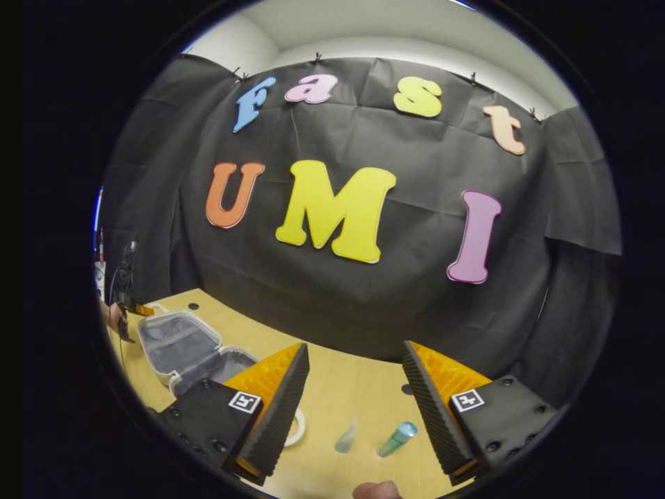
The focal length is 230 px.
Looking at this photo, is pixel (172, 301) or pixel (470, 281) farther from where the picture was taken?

pixel (172, 301)

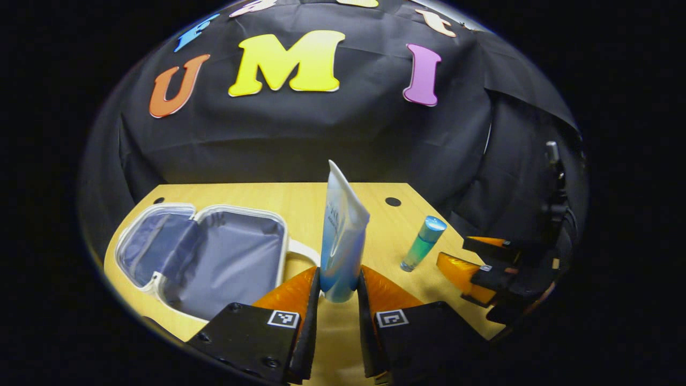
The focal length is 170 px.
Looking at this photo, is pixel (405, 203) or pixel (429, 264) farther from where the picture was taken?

pixel (405, 203)

